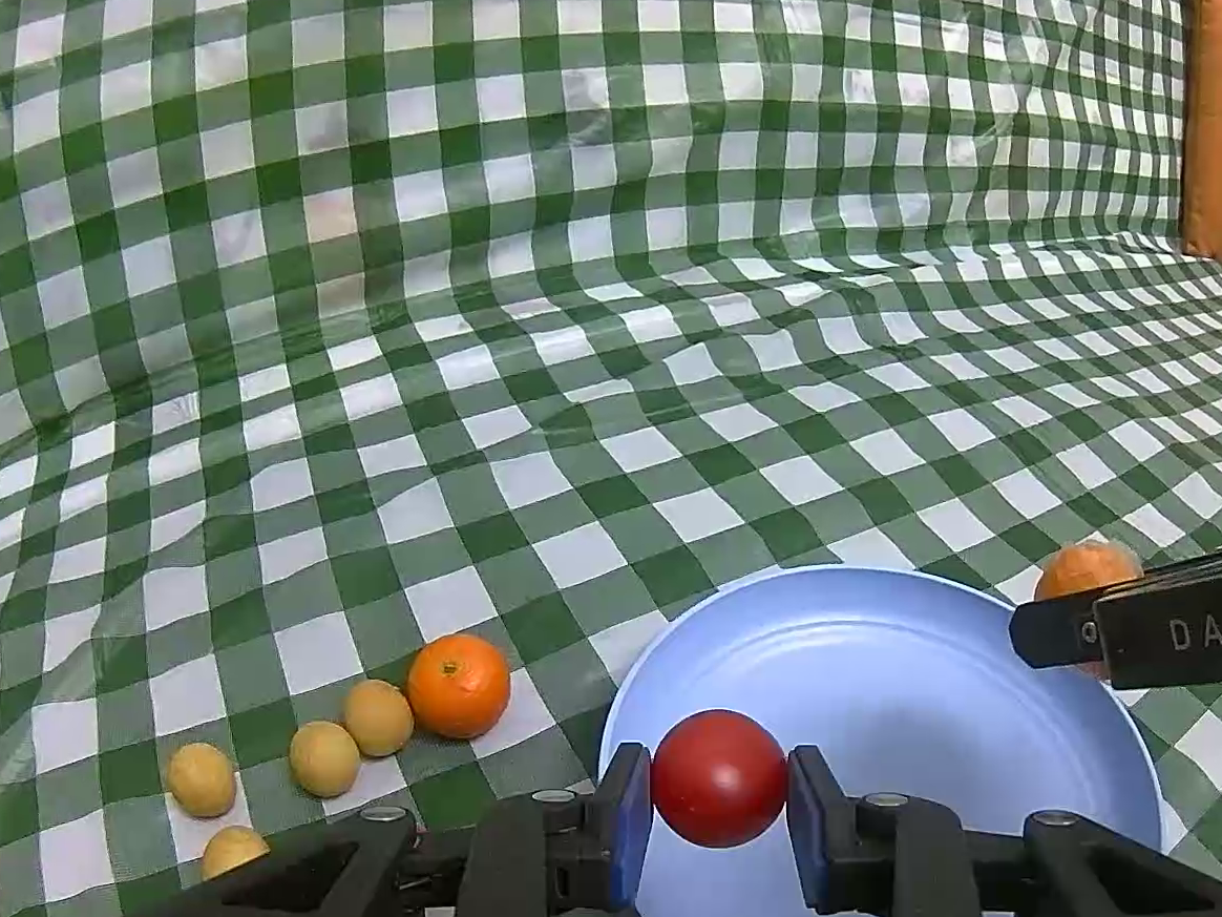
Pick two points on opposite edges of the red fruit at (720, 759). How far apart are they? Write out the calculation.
Real size ≈ 2.6 cm
Endpoints: (720, 710), (720, 848)
Size in the image = 848 - 710 = 138 px
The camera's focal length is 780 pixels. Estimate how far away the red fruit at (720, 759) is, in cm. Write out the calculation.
Distance from the camera = focal length * real size / size in the image = 780 * 2.6 / 138 = 14.7 cm
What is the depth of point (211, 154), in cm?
34.1
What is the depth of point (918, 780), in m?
0.272
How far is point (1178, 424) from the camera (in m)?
0.505
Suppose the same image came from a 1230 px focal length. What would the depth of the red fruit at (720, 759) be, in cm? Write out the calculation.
Distance from the camera = focal length * real size / size in the image = 1230 * 2.6 / 138 = 23.2 cm
